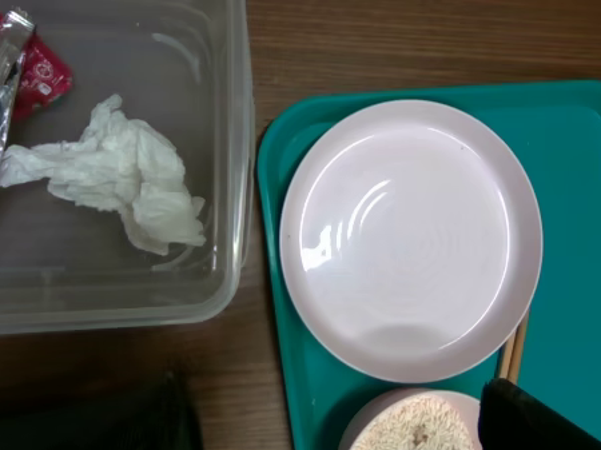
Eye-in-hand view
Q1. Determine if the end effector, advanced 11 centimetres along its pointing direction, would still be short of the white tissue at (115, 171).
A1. yep

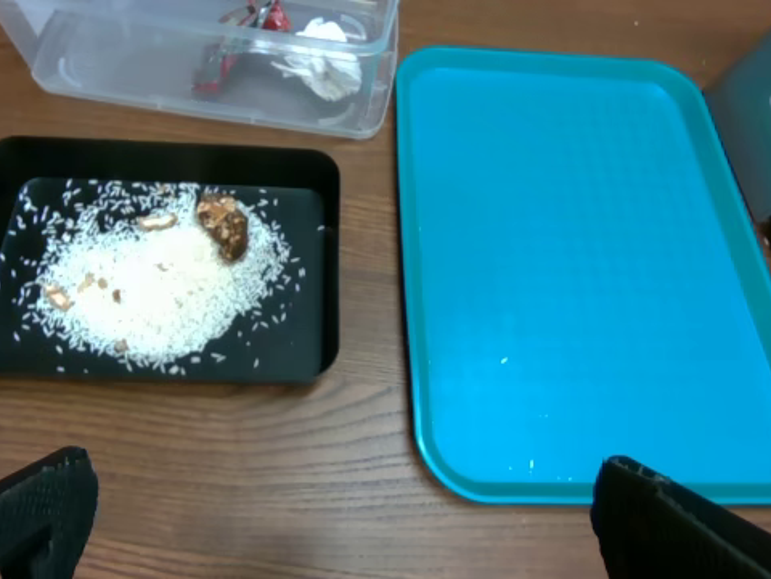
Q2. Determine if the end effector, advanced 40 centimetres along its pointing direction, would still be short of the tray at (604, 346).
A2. nope

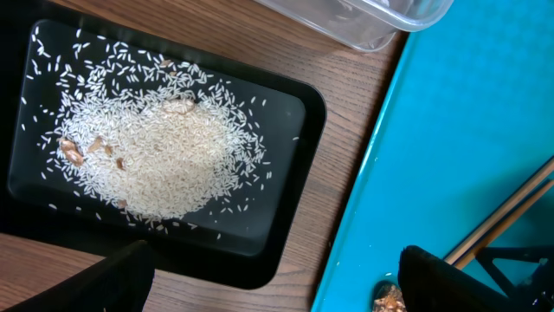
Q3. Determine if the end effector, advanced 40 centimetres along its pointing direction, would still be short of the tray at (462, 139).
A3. nope

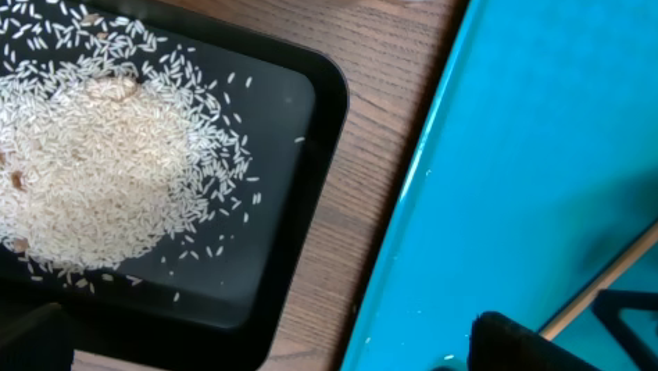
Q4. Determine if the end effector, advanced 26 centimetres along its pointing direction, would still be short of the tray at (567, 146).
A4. nope

